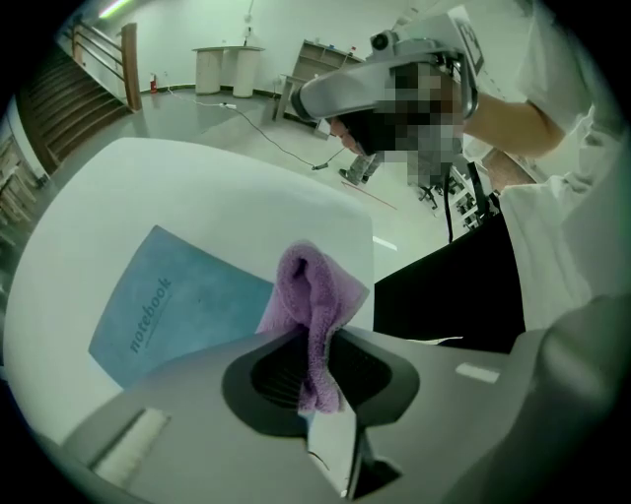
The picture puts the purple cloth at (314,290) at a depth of 4 inches.
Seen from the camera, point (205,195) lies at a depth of 6 inches.
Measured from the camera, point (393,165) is 96 inches away.
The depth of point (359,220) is 9 inches.
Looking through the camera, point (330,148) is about 74 inches away.
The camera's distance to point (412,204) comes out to 78 inches.
